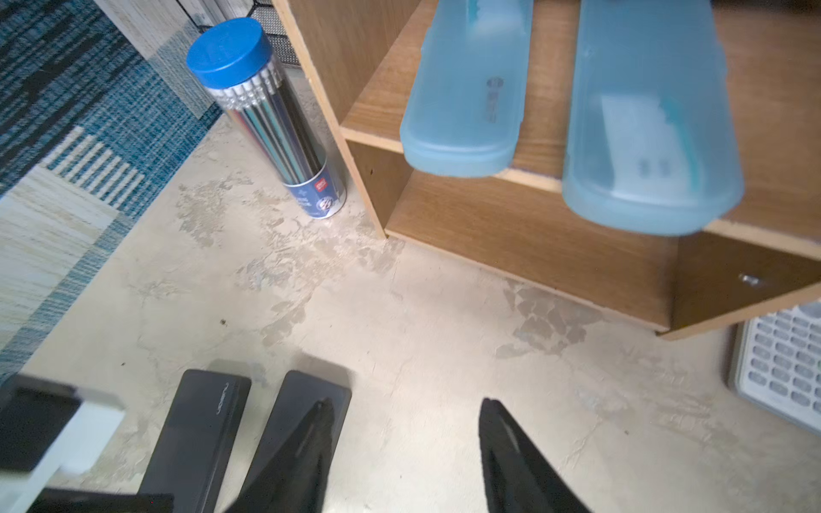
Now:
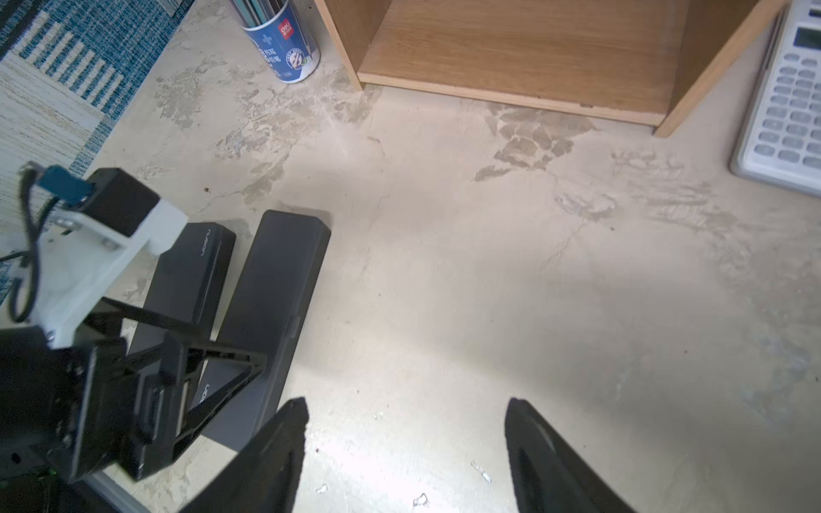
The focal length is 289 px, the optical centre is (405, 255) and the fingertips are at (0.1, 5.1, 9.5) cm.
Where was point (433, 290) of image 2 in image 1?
[456, 479]
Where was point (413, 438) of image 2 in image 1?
out of view
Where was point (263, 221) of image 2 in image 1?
[285, 382]
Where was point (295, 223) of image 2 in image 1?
[319, 392]
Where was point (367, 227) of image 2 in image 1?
[389, 393]
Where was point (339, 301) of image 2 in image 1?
[358, 478]
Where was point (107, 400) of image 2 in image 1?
out of view
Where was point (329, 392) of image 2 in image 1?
out of view
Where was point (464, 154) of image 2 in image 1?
[484, 326]
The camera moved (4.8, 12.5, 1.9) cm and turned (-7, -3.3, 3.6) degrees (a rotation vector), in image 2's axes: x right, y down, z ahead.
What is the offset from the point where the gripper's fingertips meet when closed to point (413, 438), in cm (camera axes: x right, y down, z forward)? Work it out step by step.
Same point in image 1: out of view, so can't triangulate
Depth ≈ 22.9 cm
Right of the camera ≈ 0.6 cm
Down from the camera ≈ 13.6 cm
Offset = (right, down, depth) - fingertips = (0.6, 13.6, 22.9) - (0.1, 5.1, 9.5) = (0.5, 8.5, 13.4) cm
Between the fingers? no
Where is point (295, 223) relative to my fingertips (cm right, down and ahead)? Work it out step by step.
Same point in image 1: (319, 392)
Lens distortion: small, but non-square pixels can throw off triangulation
Depth ≈ 28.5 cm
Right of the camera ≈ -10.9 cm
Down from the camera ≈ -2.9 cm
Offset = (right, down, depth) - fingertips = (-10.9, -2.9, 28.5) - (0.1, 5.1, 9.5) = (-11.0, -8.0, 19.0) cm
Between the fingers? no
